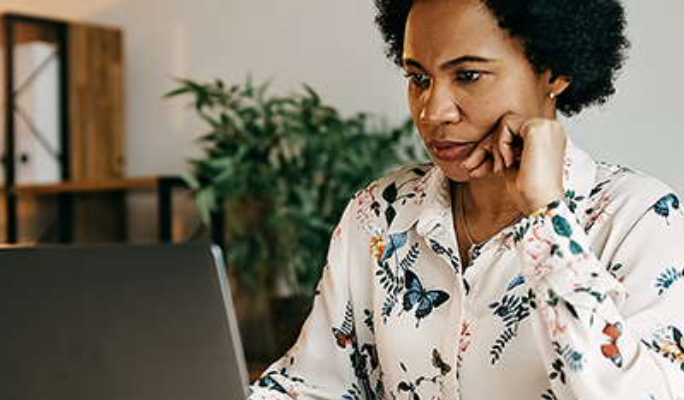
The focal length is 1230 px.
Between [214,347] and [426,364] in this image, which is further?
[426,364]

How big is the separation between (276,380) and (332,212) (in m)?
1.01

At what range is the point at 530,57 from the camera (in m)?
1.71

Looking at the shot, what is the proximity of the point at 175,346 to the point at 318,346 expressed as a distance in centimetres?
74

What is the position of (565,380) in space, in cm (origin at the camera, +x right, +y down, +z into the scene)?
(23, 19, 133)

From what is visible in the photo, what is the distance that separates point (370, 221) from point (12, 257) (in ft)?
2.59

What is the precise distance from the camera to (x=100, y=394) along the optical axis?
1.04m

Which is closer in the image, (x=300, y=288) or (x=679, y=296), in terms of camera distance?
(x=679, y=296)

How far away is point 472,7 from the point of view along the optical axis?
170cm

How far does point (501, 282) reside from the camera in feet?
5.29

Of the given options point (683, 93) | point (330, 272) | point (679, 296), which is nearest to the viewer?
point (679, 296)

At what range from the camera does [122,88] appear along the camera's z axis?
3293 millimetres

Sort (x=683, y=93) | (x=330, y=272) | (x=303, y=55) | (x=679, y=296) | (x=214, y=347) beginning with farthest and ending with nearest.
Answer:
(x=303, y=55) → (x=683, y=93) → (x=330, y=272) → (x=679, y=296) → (x=214, y=347)

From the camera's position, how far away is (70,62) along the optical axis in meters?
3.15

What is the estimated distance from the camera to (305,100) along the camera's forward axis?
8.88 feet

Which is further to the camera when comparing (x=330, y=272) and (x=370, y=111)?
(x=370, y=111)

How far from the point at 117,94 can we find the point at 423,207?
174 cm

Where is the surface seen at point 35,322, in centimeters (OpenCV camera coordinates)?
(-27, 11, 106)

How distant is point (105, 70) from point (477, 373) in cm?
192

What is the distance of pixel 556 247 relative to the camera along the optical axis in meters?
1.38

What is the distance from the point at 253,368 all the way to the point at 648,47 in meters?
1.04

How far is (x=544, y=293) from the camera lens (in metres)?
1.36

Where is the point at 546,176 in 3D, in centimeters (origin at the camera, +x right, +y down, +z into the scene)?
(23, -3, 145)
